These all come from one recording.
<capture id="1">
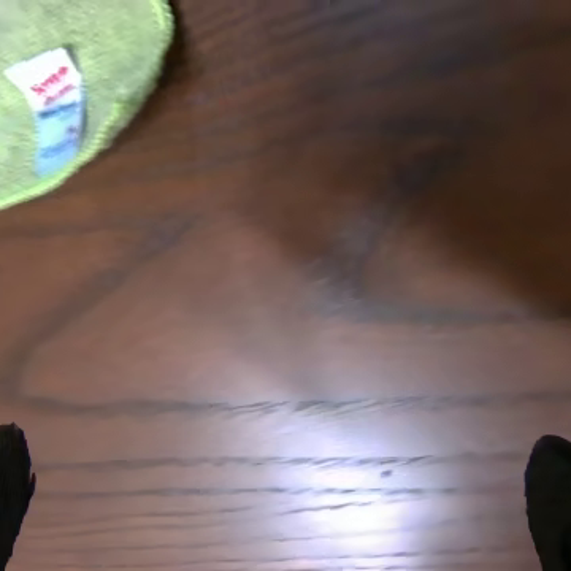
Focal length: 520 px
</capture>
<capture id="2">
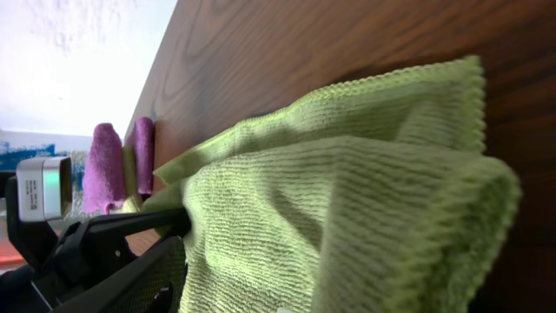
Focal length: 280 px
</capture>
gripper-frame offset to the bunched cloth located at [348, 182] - 0.021m right, 0.031m up and 0.002m back
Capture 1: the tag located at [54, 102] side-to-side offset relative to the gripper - 0.074m left
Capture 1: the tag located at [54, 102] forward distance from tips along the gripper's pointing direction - 0.108m
